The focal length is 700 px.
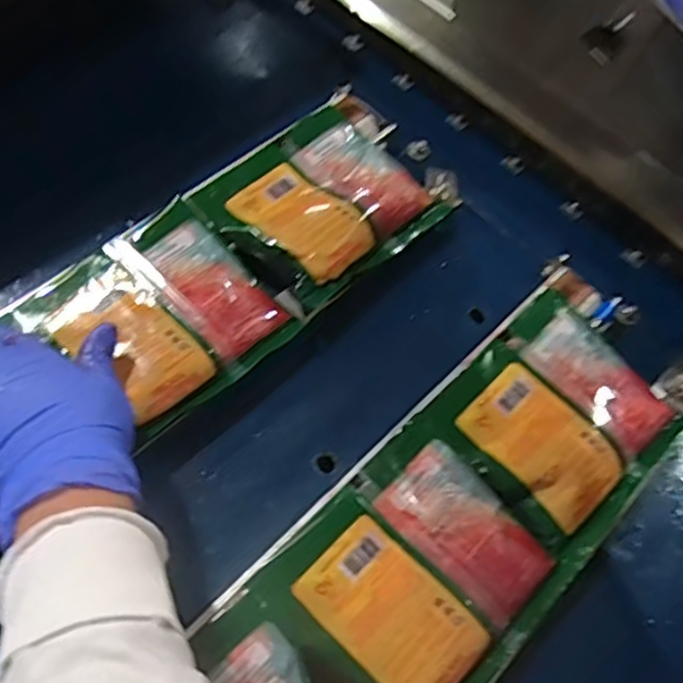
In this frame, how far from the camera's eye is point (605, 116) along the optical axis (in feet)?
1.924

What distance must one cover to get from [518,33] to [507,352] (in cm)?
30.1

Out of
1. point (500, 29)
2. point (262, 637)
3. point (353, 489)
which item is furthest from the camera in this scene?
point (500, 29)

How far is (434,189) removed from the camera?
1.841ft

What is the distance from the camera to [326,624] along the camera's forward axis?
0.383 m

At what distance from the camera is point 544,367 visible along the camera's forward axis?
1.557 ft

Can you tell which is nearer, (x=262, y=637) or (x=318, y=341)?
(x=262, y=637)

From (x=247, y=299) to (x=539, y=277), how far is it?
22.7cm

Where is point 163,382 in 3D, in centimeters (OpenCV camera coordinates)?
(-11.1, 2.5, 43.6)

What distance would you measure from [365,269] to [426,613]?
238 mm

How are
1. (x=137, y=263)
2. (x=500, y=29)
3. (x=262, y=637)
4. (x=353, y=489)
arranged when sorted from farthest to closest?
(x=500, y=29), (x=137, y=263), (x=353, y=489), (x=262, y=637)

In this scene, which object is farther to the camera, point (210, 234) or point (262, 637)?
point (210, 234)

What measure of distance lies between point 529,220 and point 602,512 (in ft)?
0.801

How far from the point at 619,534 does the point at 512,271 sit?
208mm

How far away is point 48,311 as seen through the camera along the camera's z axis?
0.455 m

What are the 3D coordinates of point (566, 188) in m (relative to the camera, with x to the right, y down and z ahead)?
(0.193, -0.131, 0.603)

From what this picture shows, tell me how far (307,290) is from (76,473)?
0.232m

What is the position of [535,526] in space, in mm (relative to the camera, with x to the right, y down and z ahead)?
(120, 114, 435)

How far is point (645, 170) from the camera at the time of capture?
1.859 ft

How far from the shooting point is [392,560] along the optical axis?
15.88 inches

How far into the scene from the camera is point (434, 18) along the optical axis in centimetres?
64.7

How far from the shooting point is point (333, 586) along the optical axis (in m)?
0.394

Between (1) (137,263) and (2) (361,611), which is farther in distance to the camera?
(1) (137,263)
